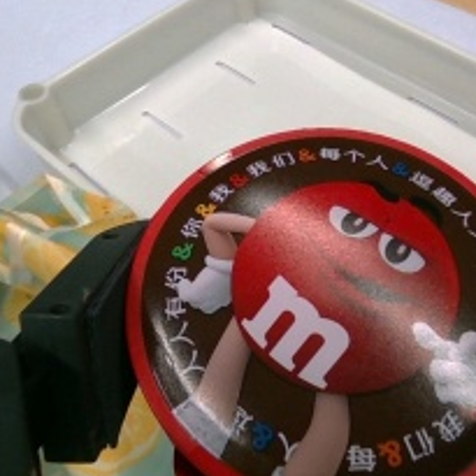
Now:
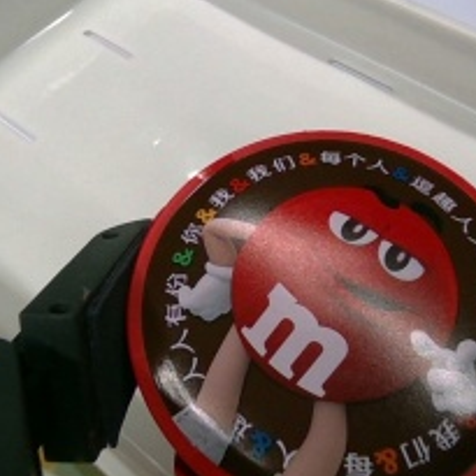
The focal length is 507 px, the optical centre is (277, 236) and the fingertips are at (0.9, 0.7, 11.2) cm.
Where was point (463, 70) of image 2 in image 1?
out of view
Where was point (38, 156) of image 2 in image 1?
[183, 150]
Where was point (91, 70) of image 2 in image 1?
[222, 91]
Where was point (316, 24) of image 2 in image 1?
[399, 69]
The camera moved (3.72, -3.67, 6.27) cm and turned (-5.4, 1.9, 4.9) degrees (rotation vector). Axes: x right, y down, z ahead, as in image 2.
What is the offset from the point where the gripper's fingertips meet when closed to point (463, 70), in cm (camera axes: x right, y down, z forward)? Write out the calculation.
In image 1: out of view, so can't triangulate
Depth ≈ 21.4 cm
Right of the camera = (x - centre x) * depth / focal length = (463 - 277) * 21.4 / 507 = 7.9 cm
Down from the camera = (y - centre y) * depth / focal length = (70 - 236) * 21.4 / 507 = -7.0 cm
From the fingertips = (right, down, depth) - fingertips = (7.9, -7.0, 21.4) - (0.9, 0.7, 11.2) = (7.0, -7.7, 10.2) cm
If I closed now, would that point be between the fingertips? no
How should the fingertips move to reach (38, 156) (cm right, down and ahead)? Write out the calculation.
In image 1: (183, 150)
Lens distortion: small
Corrected for the turn = (183, 150) rotated by (5.4, -1.9, -4.9) degrees = (154, 109)
Shift in x = 154 - 38 = 116 px
Pixels from centre = 154 - 277 = -123 px
Depth = (focal length * move right - pixels from centre * move ahead) / shift = (507 * 3.72 - (-123) * 6.27) / 116 = (1886.04 - (-771.21)) / 116 = 2657.25 / 116 = 22.9 cm
Right of the camera = (x - centre x) * depth / focal length = (38 - 277) * 22.9 / 507 = -10.8 cm
Down from the camera = (y - centre y) * depth / focal length = (156 - 236) * 22.9 / 507 = -3.6 cm
From the fingertips = (right, down, depth) - fingertips = (-10.8, -3.6, 22.9) - (0.9, 0.7, 11.2) = (-11.7, -4.3, 11.7) cm
If I closed now, would that point be between the fingertips? no
